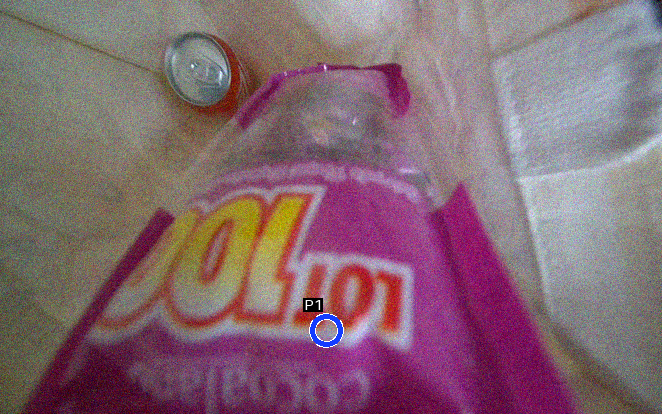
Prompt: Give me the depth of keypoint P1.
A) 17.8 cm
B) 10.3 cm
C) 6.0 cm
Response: C

